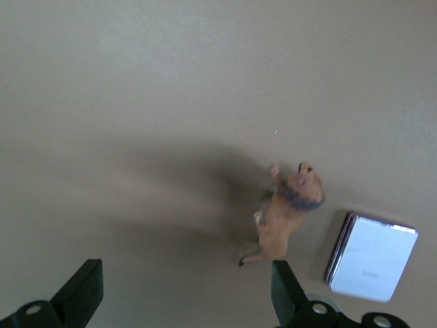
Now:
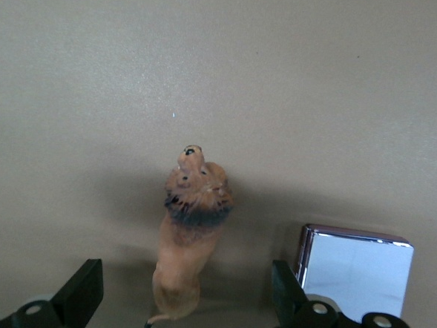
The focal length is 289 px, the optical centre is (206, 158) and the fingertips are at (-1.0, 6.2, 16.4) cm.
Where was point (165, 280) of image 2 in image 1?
[274, 236]
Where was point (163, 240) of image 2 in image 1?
[274, 213]
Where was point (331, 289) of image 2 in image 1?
[360, 254]
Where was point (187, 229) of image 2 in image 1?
[295, 210]
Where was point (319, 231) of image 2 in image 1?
[359, 216]
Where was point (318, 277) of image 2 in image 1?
[354, 246]
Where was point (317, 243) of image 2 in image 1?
[356, 225]
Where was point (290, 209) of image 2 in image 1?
[341, 201]
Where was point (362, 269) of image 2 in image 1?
[382, 244]
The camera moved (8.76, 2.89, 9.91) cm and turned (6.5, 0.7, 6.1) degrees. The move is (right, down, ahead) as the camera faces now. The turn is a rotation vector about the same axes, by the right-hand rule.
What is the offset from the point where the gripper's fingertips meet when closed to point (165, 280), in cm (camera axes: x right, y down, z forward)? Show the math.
Match in image 1: (274, 236)
Lens distortion: small
Without the rotation = (274, 236) rotated by (-6.5, -0.7, -6.1) degrees = (283, 264)
Shift in x = 283 - 165 = 118 px
Pixels from centre = 283 - 206 = 77 px
Depth = (focal length * move right - pixels from centre * move ahead) / shift = (289 * 8.76 - 77 * 9.91) / 118 = (2531.64 - 763.07) / 118 = 1768.57 / 118 = 15.0 cm
Right of the camera = (x - centre x) * depth / focal length = (165 - 206) * 15.0 / 289 = -2.1 cm
Down from the camera = (y - centre y) * depth / focal length = (280 - 158) * 15.0 / 289 = 6.3 cm
Offset = (right, down, depth) - fingertips = (-2.1, 6.3, 15.0) - (-1.0, 6.2, 16.4) = (-1.1, 0.1, -1.4) cm
If I closed now, would that point be between the fingertips? yes
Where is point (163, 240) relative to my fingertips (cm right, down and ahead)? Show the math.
Match in image 1: (274, 213)
Lens distortion: small
Without the rotation = (274, 213) rotated by (-6.5, -0.7, -6.1) degrees = (279, 240)
Shift in x = 279 - 163 = 116 px
Pixels from centre = 279 - 206 = 73 px
Depth = (focal length * move right - pixels from centre * move ahead) / shift = (289 * 8.76 - 73 * 9.91) / 116 = (2531.64 - 723.43) / 116 = 1808.21 / 116 = 15.6 cm
Right of the camera = (x - centre x) * depth / focal length = (163 - 206) * 15.6 / 289 = -2.3 cm
Down from the camera = (y - centre y) * depth / focal length = (240 - 158) * 15.6 / 289 = 4.4 cm
Offset = (right, down, depth) - fingertips = (-2.3, 4.4, 15.6) - (-1.0, 6.2, 16.4) = (-1.3, -1.8, -0.8) cm
If I closed now, would that point be between the fingertips? no
